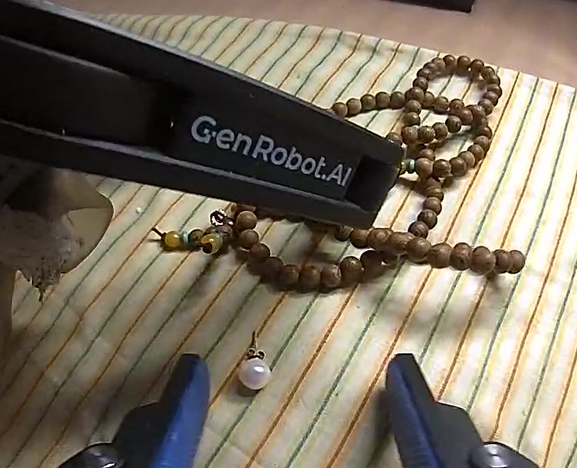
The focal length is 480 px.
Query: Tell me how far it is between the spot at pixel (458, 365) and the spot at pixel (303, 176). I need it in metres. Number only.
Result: 0.082
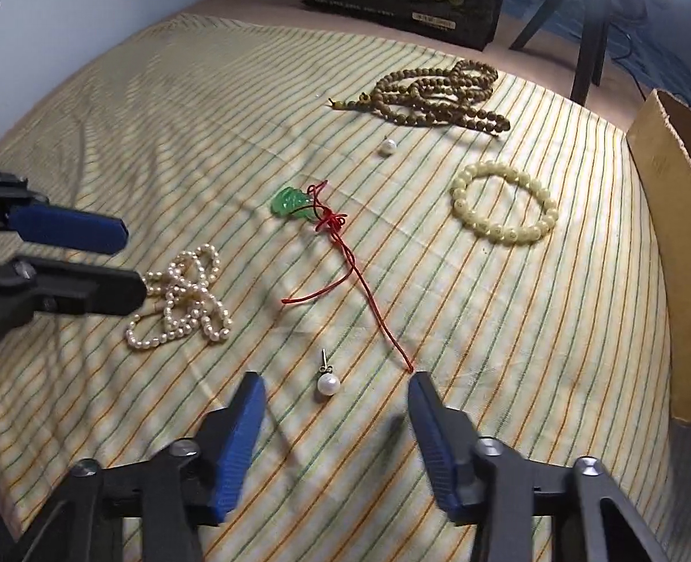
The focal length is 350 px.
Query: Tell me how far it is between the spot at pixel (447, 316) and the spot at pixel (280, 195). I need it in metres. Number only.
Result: 0.103
